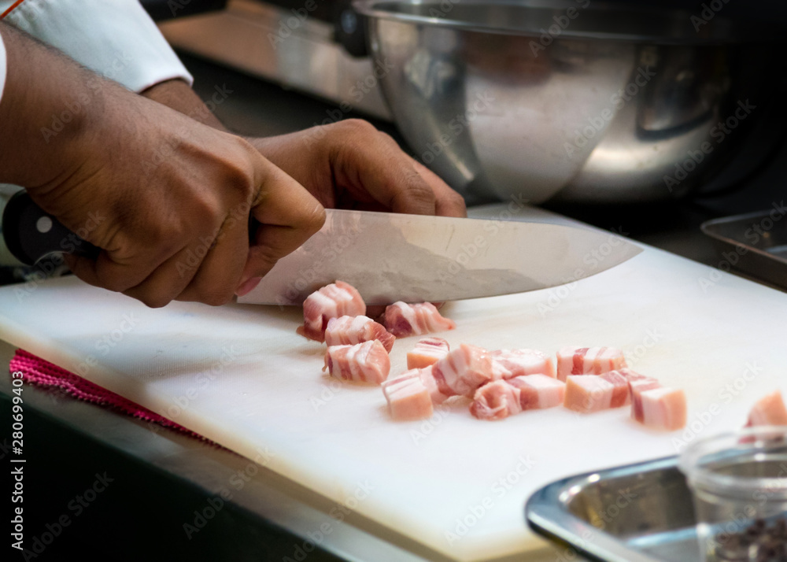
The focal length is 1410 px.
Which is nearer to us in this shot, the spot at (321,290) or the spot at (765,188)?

The spot at (321,290) is closer to the camera.

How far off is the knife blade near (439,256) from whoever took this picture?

0.733m or so.

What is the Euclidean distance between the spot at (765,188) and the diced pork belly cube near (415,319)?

~0.333m

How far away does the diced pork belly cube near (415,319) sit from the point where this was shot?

The depth is 0.715m.

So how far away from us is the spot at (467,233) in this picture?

Maybe 0.734m.

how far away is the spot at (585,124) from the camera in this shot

Close to 0.821m.

